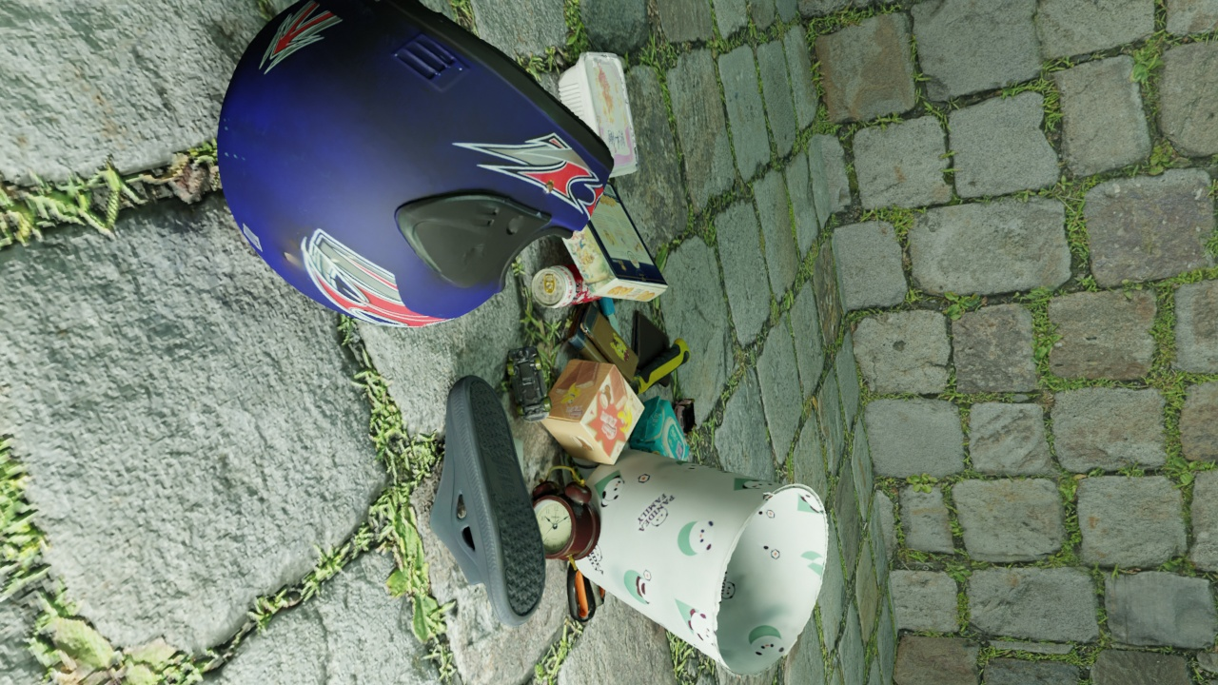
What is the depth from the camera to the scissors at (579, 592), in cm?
113.6
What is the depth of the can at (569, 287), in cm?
115.4
